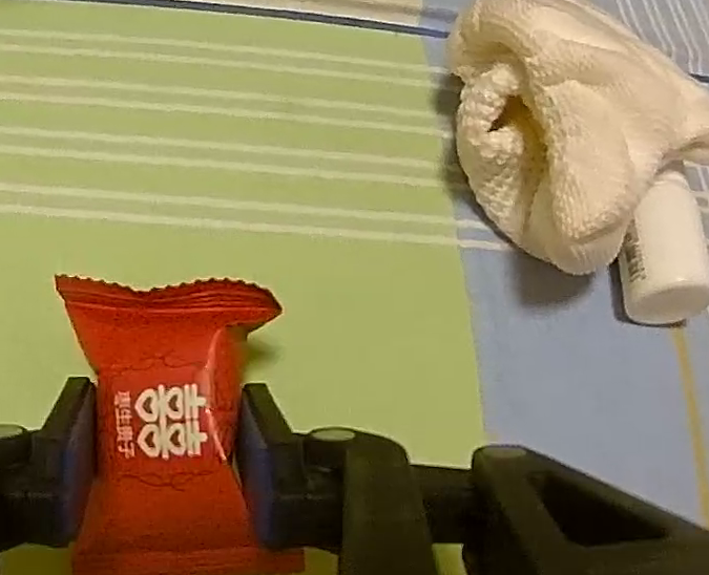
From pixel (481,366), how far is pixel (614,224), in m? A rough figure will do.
0.05
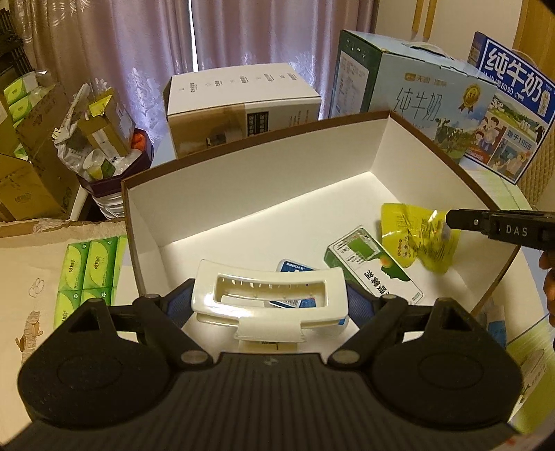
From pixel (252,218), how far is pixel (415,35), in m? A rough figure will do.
0.91
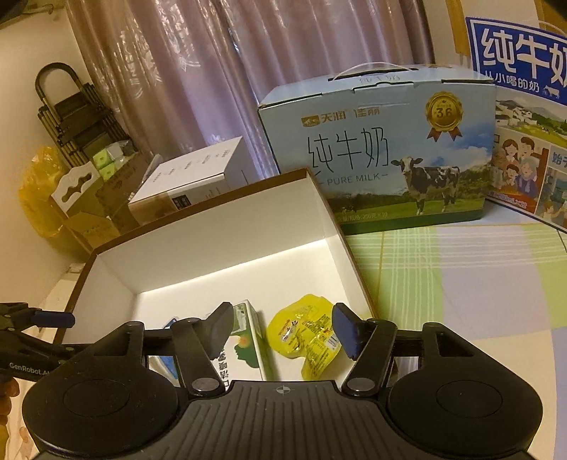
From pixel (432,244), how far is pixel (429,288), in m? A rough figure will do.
0.07
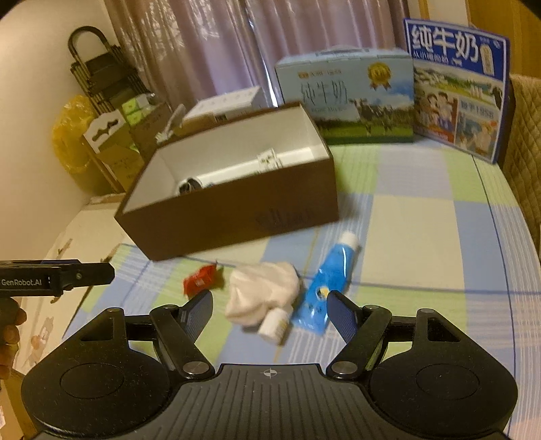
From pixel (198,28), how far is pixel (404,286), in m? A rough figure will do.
1.72
